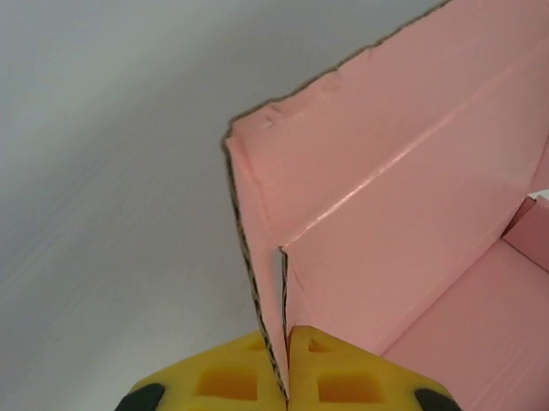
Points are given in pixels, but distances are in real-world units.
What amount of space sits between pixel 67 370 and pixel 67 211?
0.08 m

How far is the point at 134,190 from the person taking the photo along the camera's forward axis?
22.6 centimetres

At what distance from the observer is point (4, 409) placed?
0.18m

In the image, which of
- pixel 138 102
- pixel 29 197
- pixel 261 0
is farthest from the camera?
pixel 261 0

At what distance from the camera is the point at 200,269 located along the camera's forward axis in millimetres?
212

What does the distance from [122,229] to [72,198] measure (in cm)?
3.5

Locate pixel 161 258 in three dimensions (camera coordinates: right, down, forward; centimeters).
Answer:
(-6.1, 2.9, 21.3)

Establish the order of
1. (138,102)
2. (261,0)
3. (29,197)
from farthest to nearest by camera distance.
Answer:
1. (261,0)
2. (138,102)
3. (29,197)

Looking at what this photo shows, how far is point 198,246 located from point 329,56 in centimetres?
15.9

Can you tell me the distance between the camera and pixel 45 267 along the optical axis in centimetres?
20.8

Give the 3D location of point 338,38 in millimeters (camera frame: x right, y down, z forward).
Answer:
(46, -120, 275)

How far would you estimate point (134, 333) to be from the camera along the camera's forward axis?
199 mm

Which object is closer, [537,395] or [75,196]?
[537,395]

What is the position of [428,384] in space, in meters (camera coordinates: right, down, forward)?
(0.026, 0.030, 0.064)

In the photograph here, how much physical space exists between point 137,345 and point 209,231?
0.07 m

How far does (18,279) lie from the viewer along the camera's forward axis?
0.20m

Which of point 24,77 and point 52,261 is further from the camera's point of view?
point 24,77

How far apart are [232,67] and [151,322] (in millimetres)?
168

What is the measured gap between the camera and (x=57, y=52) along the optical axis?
25.7 cm

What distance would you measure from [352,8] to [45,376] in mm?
302

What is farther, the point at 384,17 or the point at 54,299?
the point at 384,17

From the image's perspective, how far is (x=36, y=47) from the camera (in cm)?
25.7

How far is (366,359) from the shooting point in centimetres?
7.3
